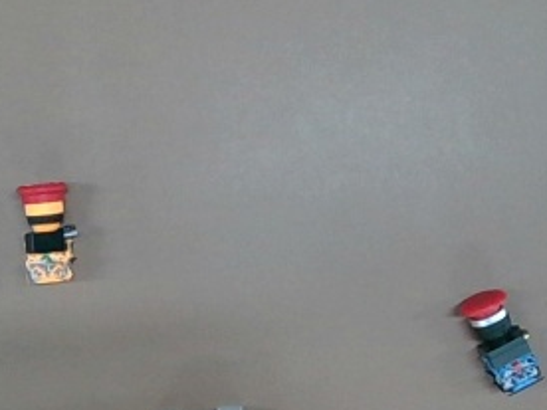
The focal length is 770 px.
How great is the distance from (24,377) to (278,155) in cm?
27.4

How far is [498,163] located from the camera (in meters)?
0.626

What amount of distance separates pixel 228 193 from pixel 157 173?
59 mm

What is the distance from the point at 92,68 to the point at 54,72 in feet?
0.099

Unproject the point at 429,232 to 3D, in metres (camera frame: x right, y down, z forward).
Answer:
(0.125, 0.023, 0.624)

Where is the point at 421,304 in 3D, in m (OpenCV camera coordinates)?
(0.120, 0.081, 0.624)

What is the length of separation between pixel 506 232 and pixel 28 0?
16.65 inches

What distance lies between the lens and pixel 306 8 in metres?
0.619

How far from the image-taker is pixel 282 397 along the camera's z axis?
619 millimetres

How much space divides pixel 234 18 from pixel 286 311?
0.237m

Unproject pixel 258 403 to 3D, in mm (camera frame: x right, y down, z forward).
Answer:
(-12, 163, 618)

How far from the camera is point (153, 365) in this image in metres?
0.615

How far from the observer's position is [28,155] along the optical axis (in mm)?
610

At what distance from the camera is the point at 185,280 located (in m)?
0.616

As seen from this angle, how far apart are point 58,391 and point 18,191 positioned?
0.546 feet

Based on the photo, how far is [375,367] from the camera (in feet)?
2.040

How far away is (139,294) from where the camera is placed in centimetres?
61.4

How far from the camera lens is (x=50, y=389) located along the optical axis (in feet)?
2.003
